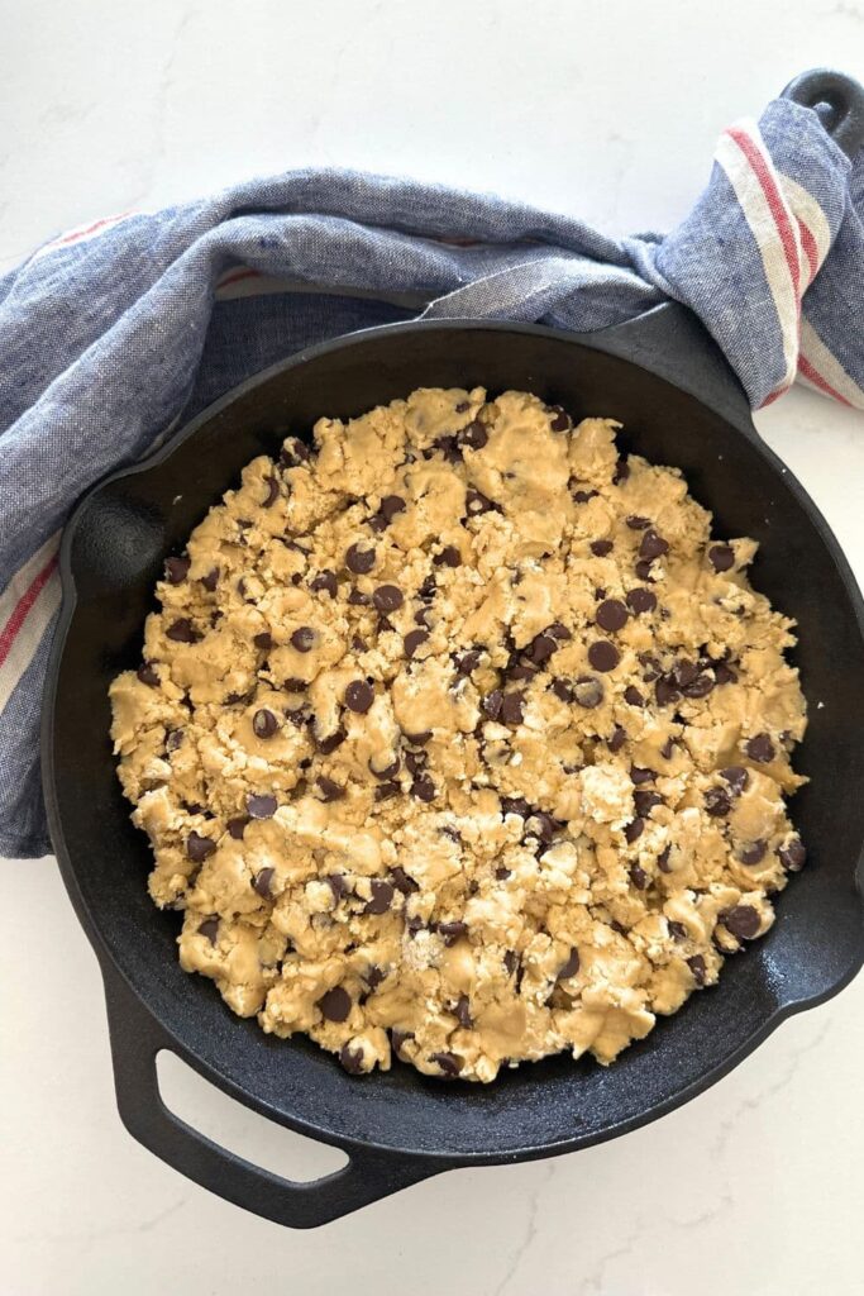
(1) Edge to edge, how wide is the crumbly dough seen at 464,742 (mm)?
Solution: It's about 267 millimeters across.
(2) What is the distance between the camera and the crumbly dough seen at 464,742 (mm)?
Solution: Somewhere near 549 millimeters.
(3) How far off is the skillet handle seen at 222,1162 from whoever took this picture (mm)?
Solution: Depth: 505 millimeters.
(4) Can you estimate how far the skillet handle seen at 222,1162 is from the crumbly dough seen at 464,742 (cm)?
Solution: Approximately 17.9 centimeters.
